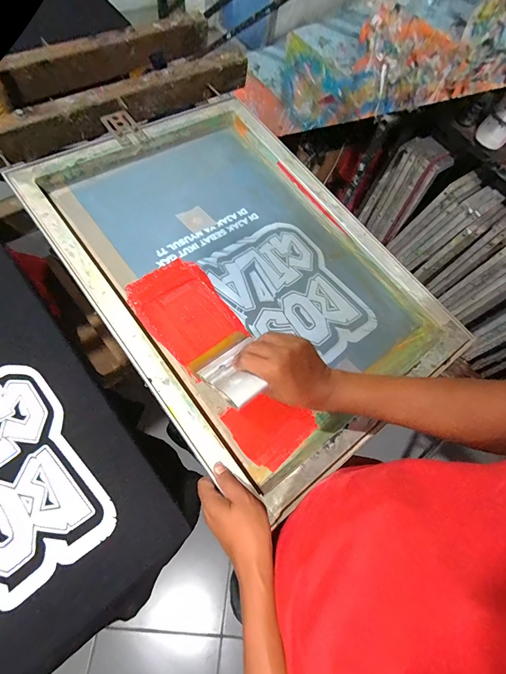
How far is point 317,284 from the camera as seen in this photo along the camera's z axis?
1.921 ft

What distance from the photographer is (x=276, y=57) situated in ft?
4.932

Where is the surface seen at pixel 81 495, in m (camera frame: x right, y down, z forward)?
(-0.209, 0.195, 0.397)

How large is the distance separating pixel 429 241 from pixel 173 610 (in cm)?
163.5

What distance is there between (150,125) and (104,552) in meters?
0.691

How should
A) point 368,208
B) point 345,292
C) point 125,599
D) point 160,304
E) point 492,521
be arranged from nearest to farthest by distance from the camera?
1. point 492,521
2. point 125,599
3. point 160,304
4. point 345,292
5. point 368,208

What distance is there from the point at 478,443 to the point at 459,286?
4.026 feet

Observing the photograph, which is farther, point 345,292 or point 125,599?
point 345,292

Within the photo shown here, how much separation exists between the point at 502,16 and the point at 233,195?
771mm

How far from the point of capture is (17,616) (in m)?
0.341

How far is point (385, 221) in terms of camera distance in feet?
5.018

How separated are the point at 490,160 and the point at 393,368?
1.033 m

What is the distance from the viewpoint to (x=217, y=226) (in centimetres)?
60.4

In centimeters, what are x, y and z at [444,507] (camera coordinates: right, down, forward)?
(14.3, 12.8, 24.5)

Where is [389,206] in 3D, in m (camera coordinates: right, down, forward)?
(0.579, -0.546, 1.466)

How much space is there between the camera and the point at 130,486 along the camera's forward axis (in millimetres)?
411

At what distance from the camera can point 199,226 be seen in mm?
595

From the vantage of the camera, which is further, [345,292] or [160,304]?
[345,292]

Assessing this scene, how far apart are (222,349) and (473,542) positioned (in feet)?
1.196

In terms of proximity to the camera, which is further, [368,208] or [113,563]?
[368,208]

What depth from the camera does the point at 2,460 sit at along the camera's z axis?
39.9cm

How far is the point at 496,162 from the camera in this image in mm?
1129

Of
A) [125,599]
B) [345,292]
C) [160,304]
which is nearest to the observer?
[125,599]
